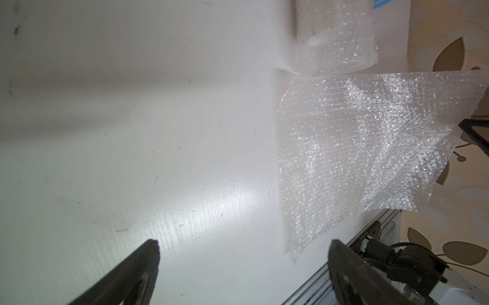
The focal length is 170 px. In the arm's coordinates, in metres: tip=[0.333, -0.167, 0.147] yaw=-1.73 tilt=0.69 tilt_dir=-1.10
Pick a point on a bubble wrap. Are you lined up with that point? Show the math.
Bubble wrap: pixel (335, 20)
Where the gripper would land if lowered straight down: (183, 188)
Gap right in the image: about 0.175 m
Gap up in the image: about 0.195 m
Image right, in the arm's axes = (cos(yaw), sin(yaw)) = (cos(-1.73), sin(-1.73)) = (-0.159, -0.987)
Image up, in the arm's axes = (-sin(yaw), cos(yaw)) = (0.987, -0.159)
Move = gap right * image right + gap up * image up = 0.175 * (-0.159, -0.987) + 0.195 * (0.987, -0.159) = (0.165, -0.204) m
New position = tip + move = (0.333, -0.167) + (0.165, -0.204) = (0.498, -0.371) m
Distance to move = sqrt(0.165^2 + (-0.204)^2) = 0.262 m
Lined up (within 0.02 m)? 0.262 >= 0.02, so no
